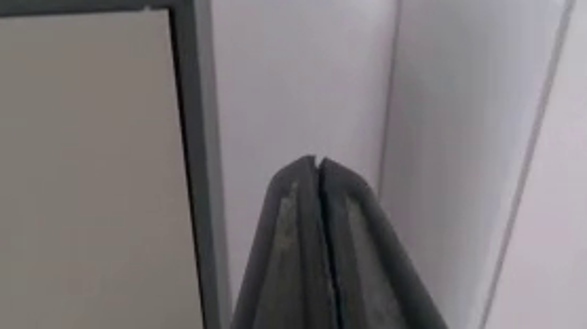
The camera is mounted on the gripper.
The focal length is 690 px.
The photo places pixel (13, 315) at a depth of 327 millimetres.
Seen from the camera, of pixel (26, 142) and pixel (155, 296) the further one is pixel (155, 296).
The real-world distance between pixel (191, 315) and pixel (1, 104) is approximately 141 millimetres.
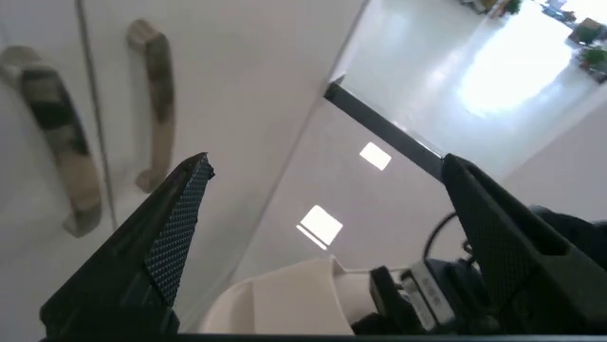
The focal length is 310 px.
The photo places pixel (265, 324) at a depth of 248 millimetres.
The real-world distance between pixel (399, 325) and pixel (243, 299) is approximately 134 millimetres.
